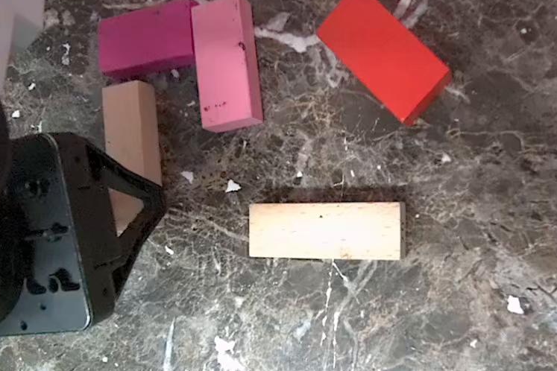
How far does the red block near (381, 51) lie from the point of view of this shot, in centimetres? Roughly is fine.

Approximately 23 centimetres.

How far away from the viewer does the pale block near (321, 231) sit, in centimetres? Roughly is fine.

Approximately 24 centimetres.

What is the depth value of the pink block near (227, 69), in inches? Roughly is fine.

Approximately 10 inches.

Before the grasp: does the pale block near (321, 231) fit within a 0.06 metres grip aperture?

Yes.

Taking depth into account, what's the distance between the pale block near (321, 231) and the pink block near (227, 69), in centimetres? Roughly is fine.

Approximately 9 centimetres.

